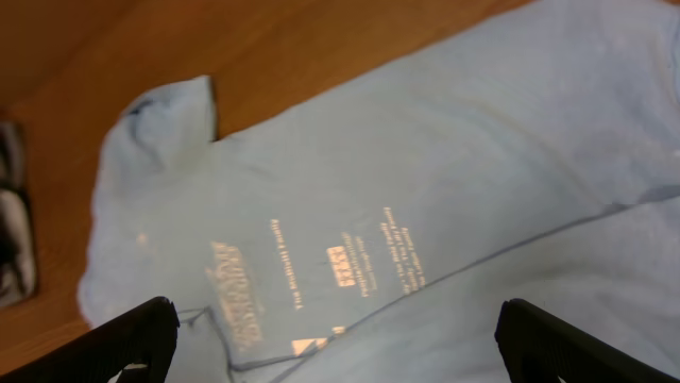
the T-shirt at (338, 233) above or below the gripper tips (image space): above
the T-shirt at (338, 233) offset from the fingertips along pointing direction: 9 in
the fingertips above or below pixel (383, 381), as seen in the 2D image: above
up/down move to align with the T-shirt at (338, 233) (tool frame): down by 4 in
